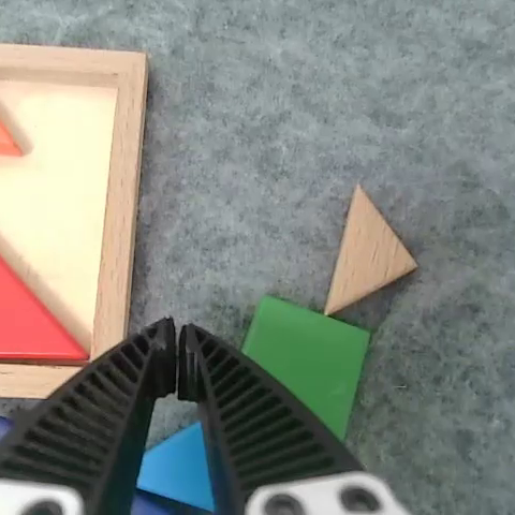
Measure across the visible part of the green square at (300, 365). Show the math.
Actual size ≈ 3.5 cm
Opposite edges: (244, 346), (356, 385)
Size in pixels = √((356 − 244)² + (385 − 346)²) = 119 px
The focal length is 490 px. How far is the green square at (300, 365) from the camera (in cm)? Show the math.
Depth = focal length × actual size / size in pixels = 490 × 3.5 / 119 = 14.4 cm
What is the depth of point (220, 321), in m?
0.159
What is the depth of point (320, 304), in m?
0.161
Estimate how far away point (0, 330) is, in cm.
14.6
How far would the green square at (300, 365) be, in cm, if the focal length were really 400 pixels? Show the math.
Depth = focal length × actual size / size in pixels = 400 × 3.5 / 119 = 11.8 cm
